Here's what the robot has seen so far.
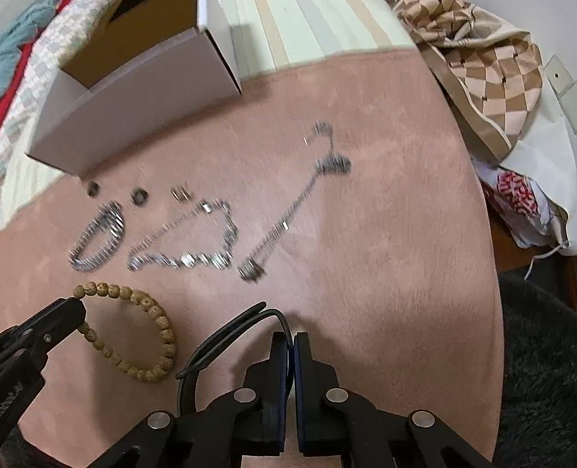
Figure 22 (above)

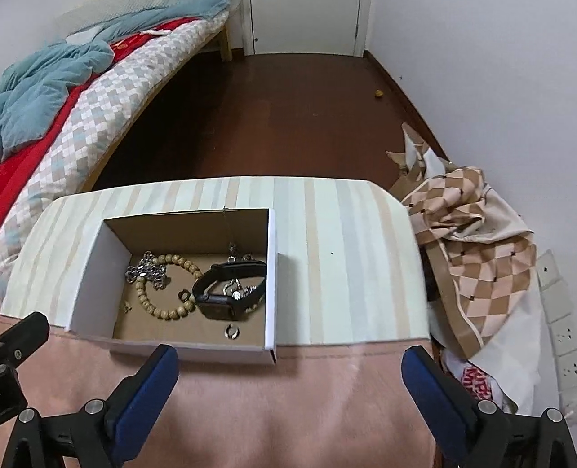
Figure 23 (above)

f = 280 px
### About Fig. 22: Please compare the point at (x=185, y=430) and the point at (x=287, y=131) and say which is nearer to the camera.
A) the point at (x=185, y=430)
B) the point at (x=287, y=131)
A)

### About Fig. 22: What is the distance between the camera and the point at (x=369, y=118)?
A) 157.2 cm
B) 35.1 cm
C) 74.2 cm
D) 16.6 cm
D)

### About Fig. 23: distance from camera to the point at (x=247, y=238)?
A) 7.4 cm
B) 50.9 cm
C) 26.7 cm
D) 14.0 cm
C)

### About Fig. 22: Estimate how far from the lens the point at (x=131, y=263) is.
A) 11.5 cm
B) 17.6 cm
B)

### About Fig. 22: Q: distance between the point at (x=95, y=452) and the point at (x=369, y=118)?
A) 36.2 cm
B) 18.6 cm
A)

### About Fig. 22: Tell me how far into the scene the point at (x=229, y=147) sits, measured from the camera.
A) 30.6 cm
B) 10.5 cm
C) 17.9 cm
C)

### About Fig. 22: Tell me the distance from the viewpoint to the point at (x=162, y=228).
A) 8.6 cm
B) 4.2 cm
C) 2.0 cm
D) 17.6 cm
D)

